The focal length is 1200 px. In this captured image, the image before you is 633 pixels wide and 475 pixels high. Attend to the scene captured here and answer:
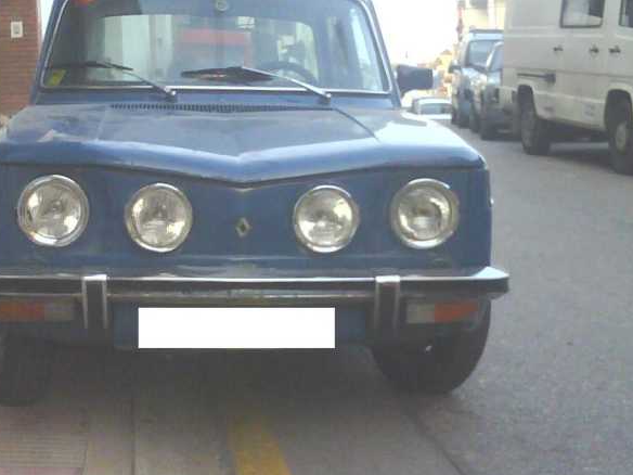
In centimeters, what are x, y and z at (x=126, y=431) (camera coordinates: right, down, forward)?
(-66, 67, 418)

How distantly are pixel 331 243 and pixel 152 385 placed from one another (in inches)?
52.9

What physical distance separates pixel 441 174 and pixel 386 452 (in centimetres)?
95

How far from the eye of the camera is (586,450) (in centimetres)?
407

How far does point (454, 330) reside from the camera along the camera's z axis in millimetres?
3973

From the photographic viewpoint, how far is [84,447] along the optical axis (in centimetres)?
397

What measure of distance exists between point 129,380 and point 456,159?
5.74ft

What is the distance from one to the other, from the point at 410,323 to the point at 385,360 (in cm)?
105

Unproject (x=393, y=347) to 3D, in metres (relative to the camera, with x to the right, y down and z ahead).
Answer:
(0.30, 0.43, 4.73)

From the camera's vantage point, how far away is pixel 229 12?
5.09 metres

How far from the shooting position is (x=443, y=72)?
61.6 m

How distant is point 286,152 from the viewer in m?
3.82

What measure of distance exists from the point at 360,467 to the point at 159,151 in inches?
47.0

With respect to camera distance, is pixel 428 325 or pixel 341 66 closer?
pixel 428 325

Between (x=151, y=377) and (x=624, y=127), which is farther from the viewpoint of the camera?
(x=624, y=127)

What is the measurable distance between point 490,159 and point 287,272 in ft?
39.7

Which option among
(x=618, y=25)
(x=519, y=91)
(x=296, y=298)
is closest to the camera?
(x=296, y=298)

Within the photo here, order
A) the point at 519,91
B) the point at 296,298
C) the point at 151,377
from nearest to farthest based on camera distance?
the point at 296,298
the point at 151,377
the point at 519,91

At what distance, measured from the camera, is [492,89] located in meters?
19.0

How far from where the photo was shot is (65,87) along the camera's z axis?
196 inches

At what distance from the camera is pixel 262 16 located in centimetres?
513

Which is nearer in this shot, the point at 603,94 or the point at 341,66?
the point at 341,66

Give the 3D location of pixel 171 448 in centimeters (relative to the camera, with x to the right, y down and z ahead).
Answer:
(-48, 70, 402)
